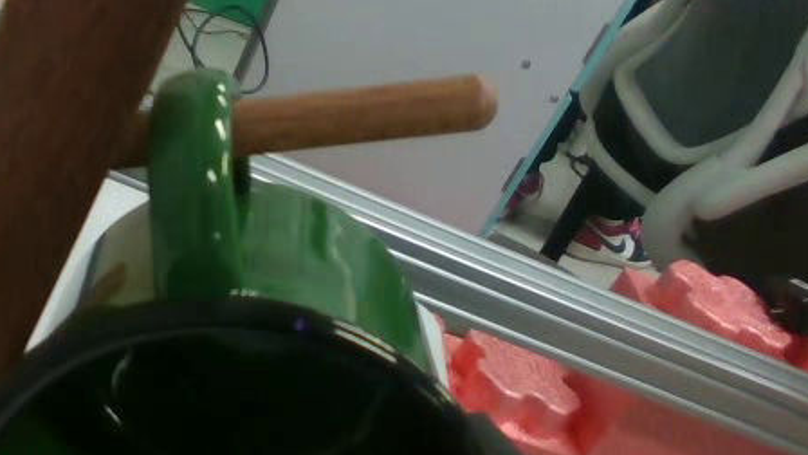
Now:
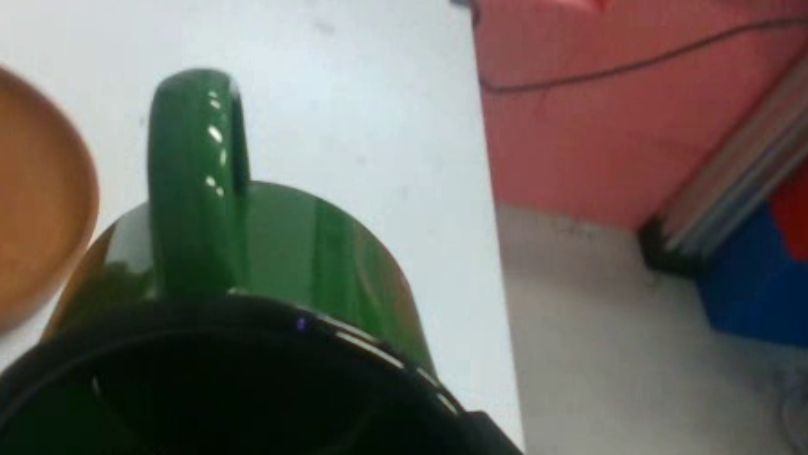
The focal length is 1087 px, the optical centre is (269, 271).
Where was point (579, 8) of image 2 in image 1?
[559, 454]
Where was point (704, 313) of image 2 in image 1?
out of view
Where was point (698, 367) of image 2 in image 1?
out of view
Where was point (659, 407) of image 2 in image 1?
out of view
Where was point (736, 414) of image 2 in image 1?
out of view
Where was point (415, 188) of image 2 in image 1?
out of view
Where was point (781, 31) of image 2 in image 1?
out of view
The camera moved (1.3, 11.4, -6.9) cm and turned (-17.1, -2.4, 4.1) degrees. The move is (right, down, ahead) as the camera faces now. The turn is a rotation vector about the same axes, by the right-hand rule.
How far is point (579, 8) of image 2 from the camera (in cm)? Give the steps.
Same point in image 1: (559, 454)
Lens distortion: small
Corrected for the turn = (559, 454) rotated by (17.1, 2.4, -4.1) degrees = (609, 104)
Shift in y = 104 - 8 = 96 px
Pixels from centre = 104 - 271 = -167 px
Depth = (focal length * move down - pixels from centre * move ahead) / shift = (1087 * 11.4 - (-167) * (-6.9)) / 96 = (12391.8 - 1152.3) / 96 = 11239.5 / 96 = 117.1 cm
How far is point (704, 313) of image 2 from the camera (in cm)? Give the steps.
Same point in image 1: out of view, so can't triangulate
Depth ~ 144.6 cm
